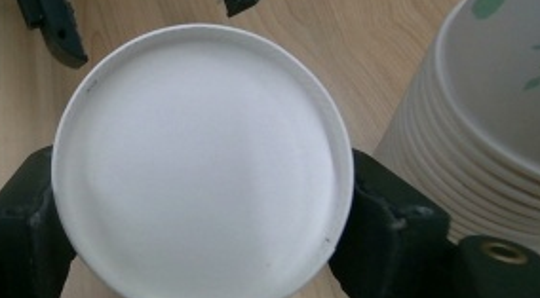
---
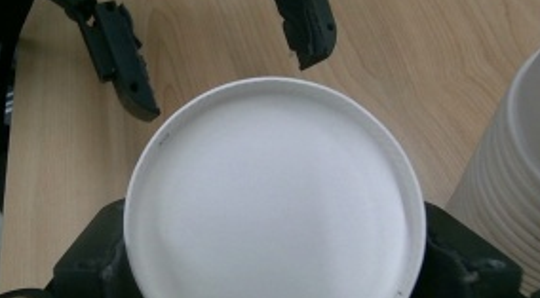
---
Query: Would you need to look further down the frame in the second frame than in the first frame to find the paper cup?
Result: Yes
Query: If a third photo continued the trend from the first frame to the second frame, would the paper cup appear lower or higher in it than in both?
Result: Lower
